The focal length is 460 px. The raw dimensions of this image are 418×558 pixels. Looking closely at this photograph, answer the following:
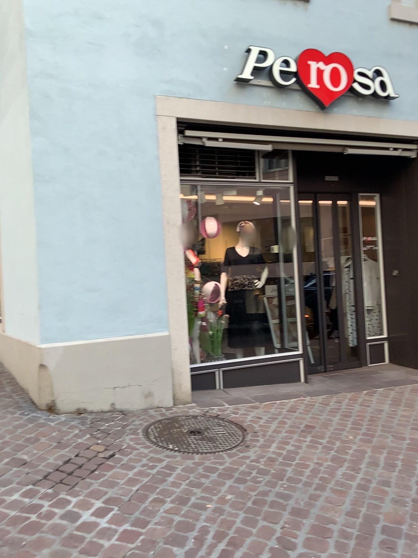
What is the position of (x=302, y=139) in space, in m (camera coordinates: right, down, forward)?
(0.92, -1.37, 4.62)

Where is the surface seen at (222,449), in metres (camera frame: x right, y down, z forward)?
(0.08, 1.12, 3.04)

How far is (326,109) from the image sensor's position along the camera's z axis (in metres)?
4.66

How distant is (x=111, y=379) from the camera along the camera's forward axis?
3.74 metres

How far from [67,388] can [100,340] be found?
0.44 meters

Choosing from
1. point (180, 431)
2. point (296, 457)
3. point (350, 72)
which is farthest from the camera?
point (350, 72)

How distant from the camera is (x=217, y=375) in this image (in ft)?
15.1

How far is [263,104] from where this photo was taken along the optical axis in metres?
4.36

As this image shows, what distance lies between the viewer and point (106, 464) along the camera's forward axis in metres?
2.75

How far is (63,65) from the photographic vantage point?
368 centimetres

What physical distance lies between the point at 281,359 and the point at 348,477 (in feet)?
7.35

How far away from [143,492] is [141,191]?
7.76ft

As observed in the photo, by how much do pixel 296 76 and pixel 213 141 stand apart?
39.5 inches

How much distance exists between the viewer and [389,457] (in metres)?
2.93

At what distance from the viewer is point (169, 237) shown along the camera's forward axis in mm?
3969

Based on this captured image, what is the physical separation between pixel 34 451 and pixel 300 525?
5.43 ft

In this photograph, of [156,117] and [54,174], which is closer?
[54,174]

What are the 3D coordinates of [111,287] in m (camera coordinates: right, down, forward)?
(-0.81, 0.08, 3.79)

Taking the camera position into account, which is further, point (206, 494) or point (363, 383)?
point (363, 383)

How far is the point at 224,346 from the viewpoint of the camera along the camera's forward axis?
490 centimetres

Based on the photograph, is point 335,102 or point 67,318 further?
point 335,102

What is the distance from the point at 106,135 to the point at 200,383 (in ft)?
8.00

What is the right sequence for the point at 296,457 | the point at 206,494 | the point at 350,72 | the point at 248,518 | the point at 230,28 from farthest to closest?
the point at 350,72
the point at 230,28
the point at 296,457
the point at 206,494
the point at 248,518
